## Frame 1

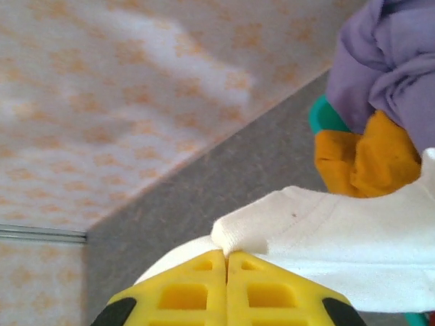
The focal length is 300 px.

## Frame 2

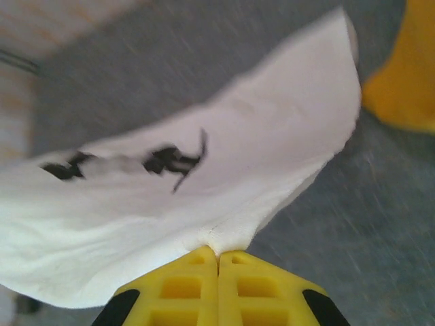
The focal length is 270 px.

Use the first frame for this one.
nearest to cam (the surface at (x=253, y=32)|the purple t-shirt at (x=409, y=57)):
purple t-shirt at (x=409, y=57)
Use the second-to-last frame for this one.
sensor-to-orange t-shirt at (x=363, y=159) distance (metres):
0.34
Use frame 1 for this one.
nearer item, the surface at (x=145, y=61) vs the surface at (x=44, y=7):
surface at (x=44, y=7)
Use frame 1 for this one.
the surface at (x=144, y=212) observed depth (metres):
0.81
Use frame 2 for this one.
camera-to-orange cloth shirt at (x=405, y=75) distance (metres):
0.26
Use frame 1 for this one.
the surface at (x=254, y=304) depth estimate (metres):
0.07
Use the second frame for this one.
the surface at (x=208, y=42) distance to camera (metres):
0.43
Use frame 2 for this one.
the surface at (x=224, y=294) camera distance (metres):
0.06
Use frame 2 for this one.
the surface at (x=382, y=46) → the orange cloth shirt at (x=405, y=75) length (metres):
0.07
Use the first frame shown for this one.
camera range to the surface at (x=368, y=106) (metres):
0.39
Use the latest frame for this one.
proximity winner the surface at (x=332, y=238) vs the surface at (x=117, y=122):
surface at (x=332, y=238)
